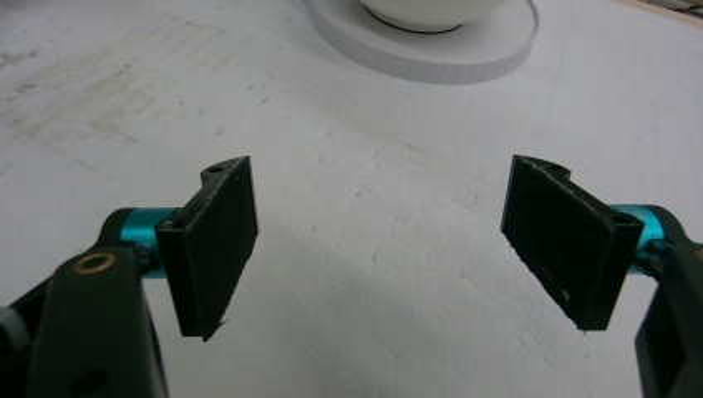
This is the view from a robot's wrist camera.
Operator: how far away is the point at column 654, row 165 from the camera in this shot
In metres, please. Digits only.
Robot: 0.198
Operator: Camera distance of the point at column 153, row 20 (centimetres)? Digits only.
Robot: 23.9
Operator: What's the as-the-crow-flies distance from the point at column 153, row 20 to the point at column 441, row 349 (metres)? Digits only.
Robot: 0.263
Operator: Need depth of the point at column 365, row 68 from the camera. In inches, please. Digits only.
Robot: 8.9
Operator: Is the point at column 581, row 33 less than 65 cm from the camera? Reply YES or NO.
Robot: YES
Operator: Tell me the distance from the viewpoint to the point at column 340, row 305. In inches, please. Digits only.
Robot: 5.5
